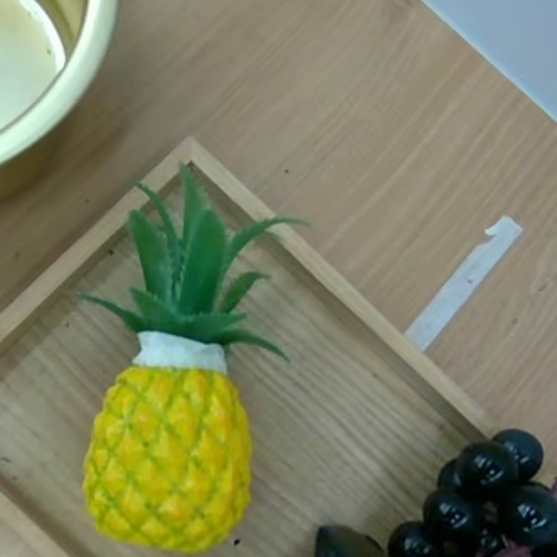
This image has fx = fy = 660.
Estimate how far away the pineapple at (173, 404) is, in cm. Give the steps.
Actual size: about 12.2 cm
Edge pixels: (161, 547), (194, 179)
Size in the image = sqrt((194 - 161)^2 + (547 - 179)^2) = 369 px
Distance from the camera = focal length * actual size / size in the image = 660 * 12.2 / 369 = 21.8 cm
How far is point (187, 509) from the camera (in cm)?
20.2
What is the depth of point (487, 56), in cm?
31.5
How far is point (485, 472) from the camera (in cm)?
23.3
